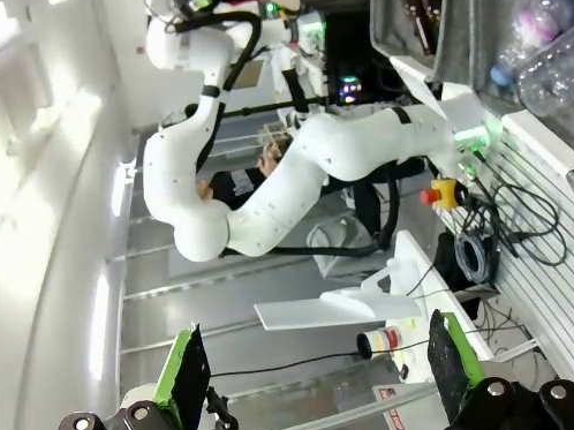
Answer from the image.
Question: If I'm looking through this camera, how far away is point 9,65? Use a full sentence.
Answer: The z-distance from the camera to point 9,65 is 2.276 m.

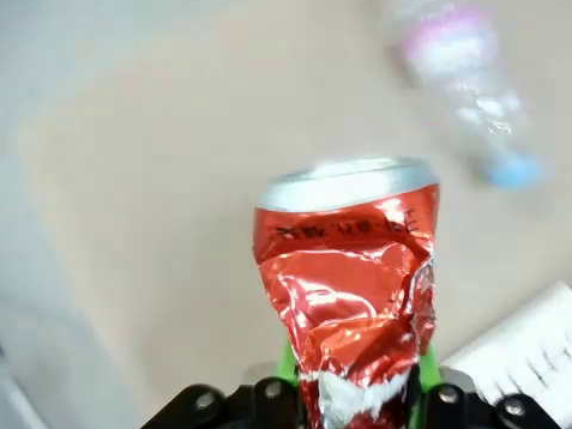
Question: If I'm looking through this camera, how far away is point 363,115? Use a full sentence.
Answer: The z-distance from the camera to point 363,115 is 0.302 m.

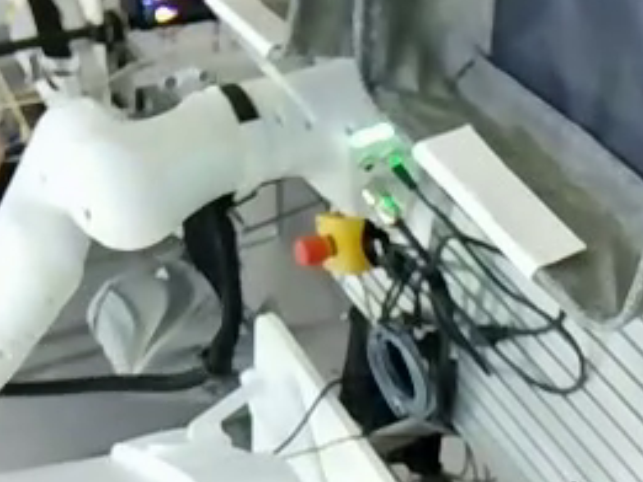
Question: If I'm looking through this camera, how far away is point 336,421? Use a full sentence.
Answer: The z-distance from the camera to point 336,421 is 1.137 m.

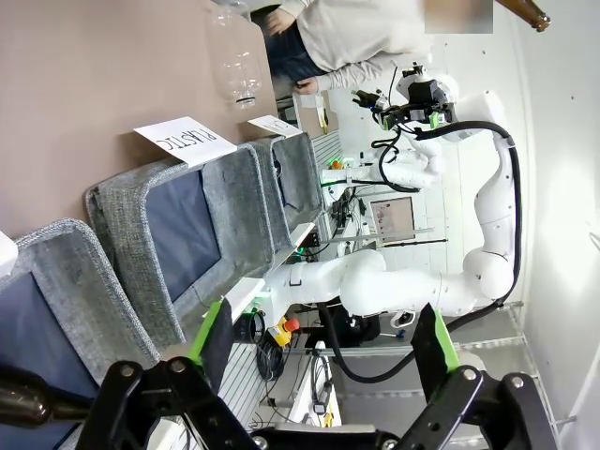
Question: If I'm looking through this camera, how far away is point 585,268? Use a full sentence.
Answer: The z-distance from the camera to point 585,268 is 2.088 m.

